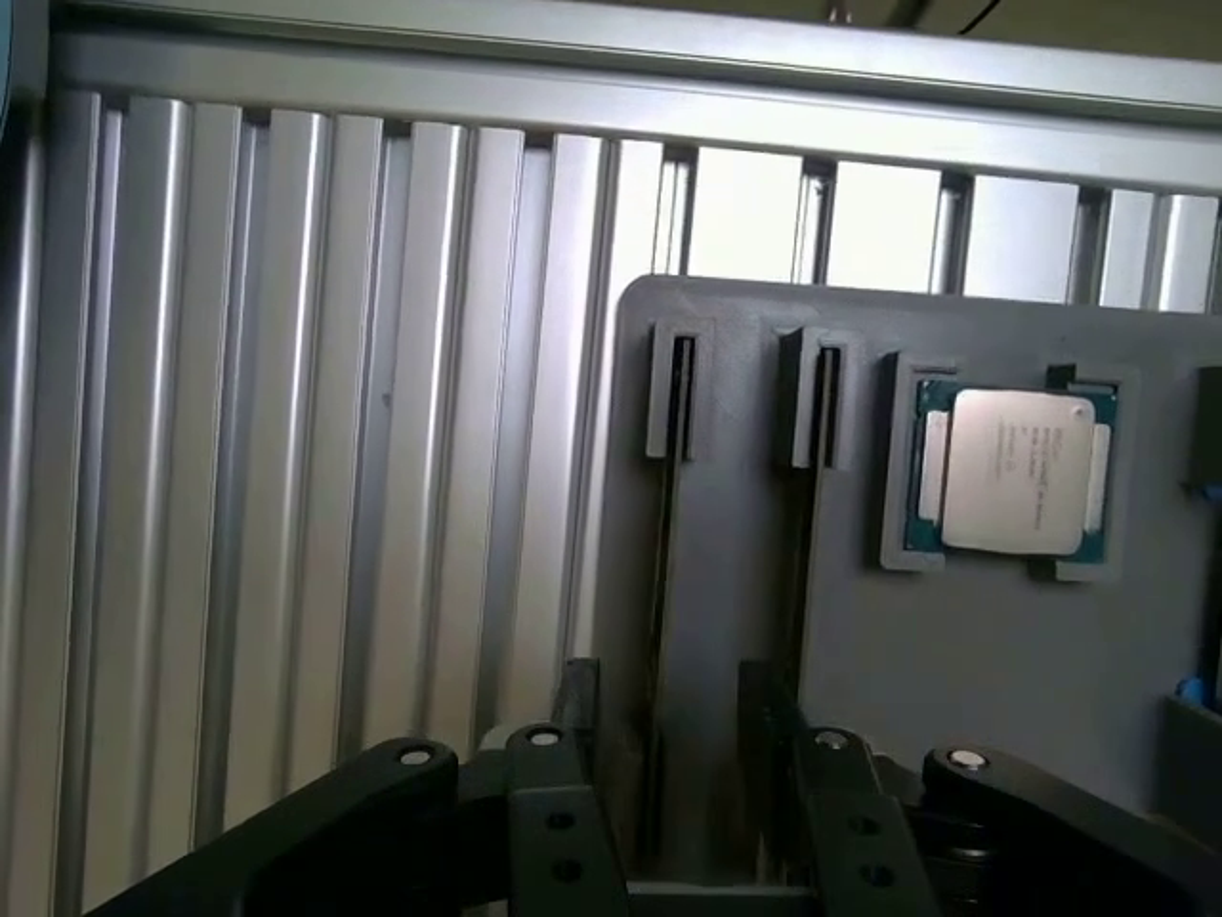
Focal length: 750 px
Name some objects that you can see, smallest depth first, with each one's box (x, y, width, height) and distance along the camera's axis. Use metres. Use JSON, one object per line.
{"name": "silver computer processor", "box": [941, 390, 155, 166], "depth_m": 0.194}
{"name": "gray plastic tray", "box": [596, 277, 626, 600], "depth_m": 0.206}

